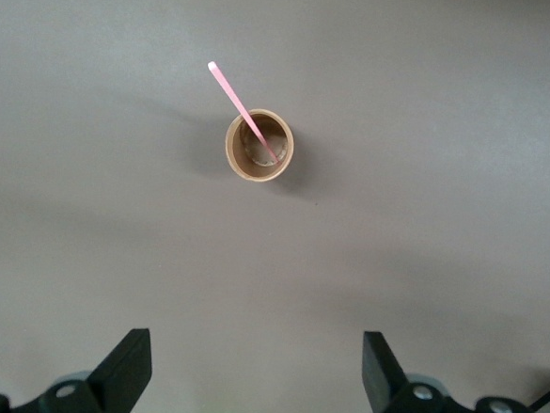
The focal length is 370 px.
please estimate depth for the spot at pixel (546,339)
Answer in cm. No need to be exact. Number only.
58
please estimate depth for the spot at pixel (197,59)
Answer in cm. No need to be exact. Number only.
53
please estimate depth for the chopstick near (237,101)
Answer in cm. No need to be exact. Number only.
38
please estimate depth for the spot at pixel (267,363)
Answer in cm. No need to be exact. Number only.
62
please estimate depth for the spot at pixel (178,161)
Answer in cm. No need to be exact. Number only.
56
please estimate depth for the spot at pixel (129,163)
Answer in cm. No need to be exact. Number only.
56
